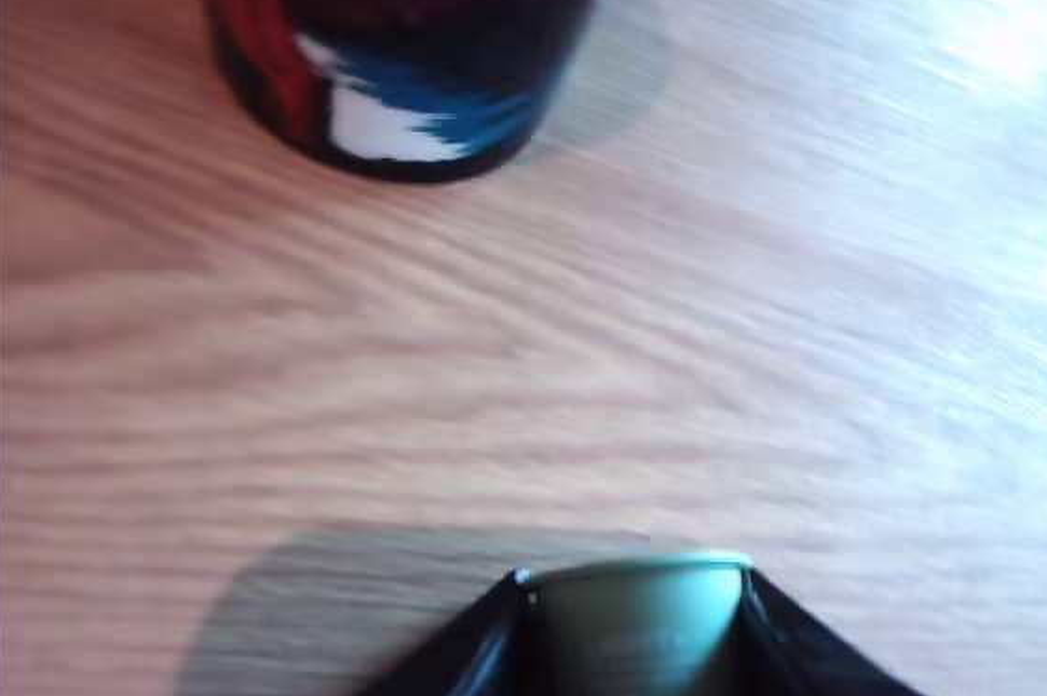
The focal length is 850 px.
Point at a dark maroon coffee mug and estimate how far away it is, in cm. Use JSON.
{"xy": [405, 60], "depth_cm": 13.6}
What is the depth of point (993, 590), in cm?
16.4
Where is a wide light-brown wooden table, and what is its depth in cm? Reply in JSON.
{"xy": [777, 330], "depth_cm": 17.7}
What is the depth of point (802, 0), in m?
0.24
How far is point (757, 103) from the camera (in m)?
0.21
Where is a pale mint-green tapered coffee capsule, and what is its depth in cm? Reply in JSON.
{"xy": [638, 674], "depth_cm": 10.5}
